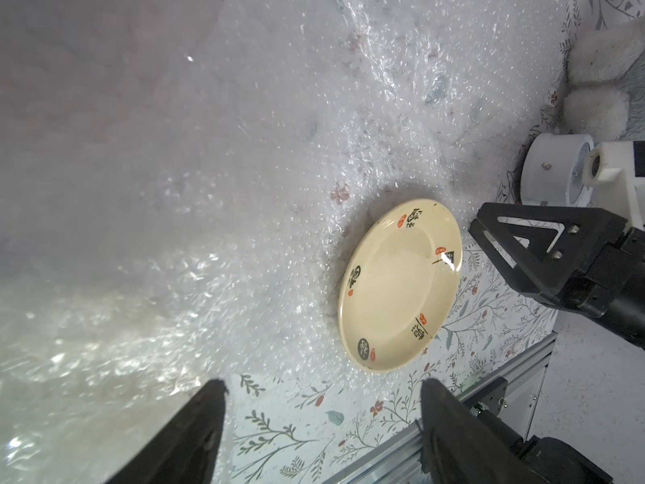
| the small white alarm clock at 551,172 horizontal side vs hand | Right |
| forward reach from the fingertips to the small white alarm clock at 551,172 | 9 inches |
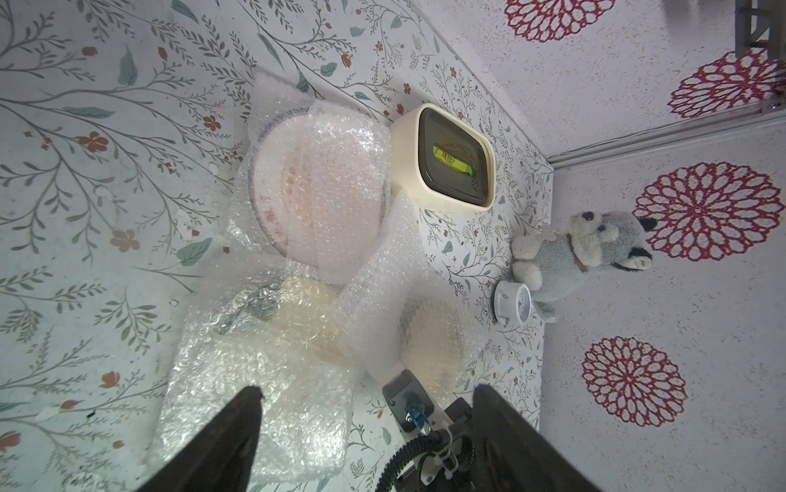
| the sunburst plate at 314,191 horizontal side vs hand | Left |
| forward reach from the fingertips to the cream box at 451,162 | 14 inches |
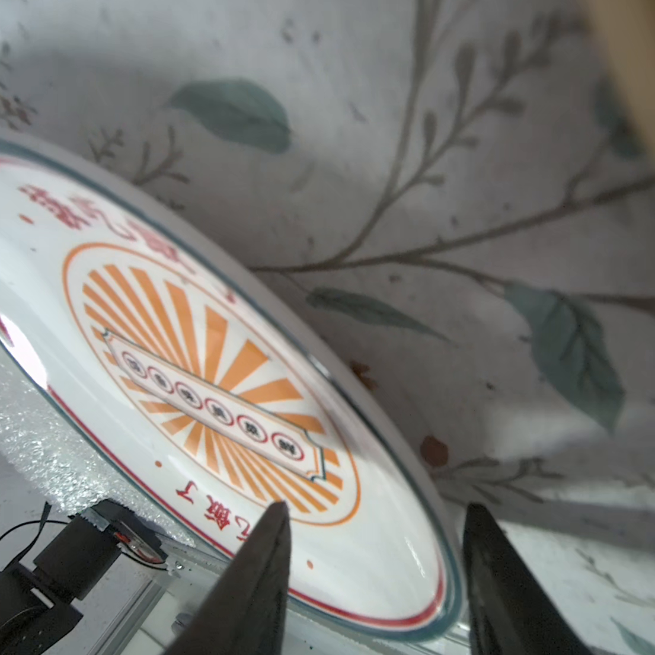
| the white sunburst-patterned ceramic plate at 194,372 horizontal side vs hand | Left |
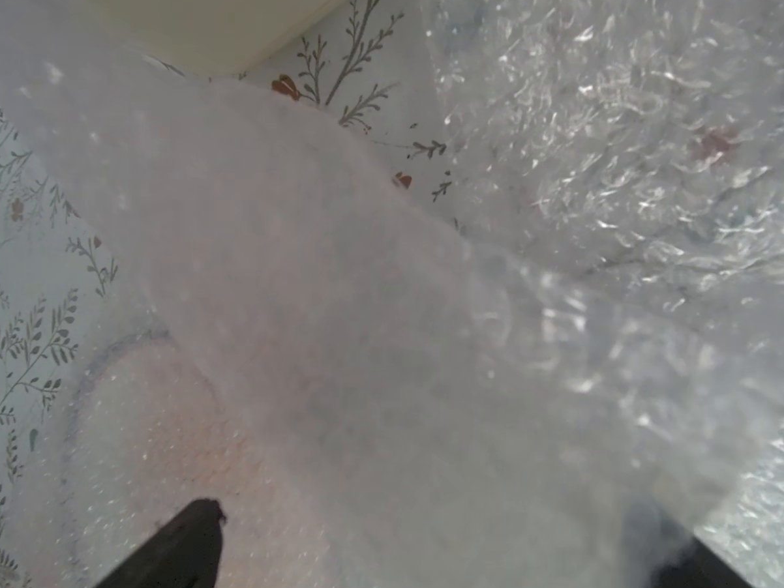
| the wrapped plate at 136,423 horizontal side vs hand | Left |
